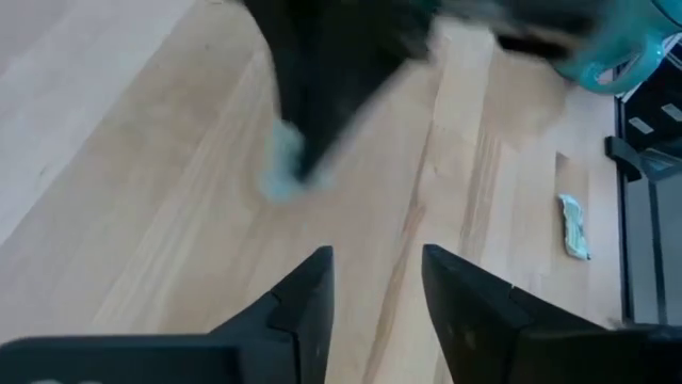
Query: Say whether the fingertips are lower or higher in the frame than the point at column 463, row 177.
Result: Lower
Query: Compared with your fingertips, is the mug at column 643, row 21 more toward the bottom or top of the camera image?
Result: Top
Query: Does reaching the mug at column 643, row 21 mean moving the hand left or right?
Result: Right
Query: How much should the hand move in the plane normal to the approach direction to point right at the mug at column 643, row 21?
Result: 10.0 in right / 3.8 in up
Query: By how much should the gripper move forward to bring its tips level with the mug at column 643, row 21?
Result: About 9.5 in
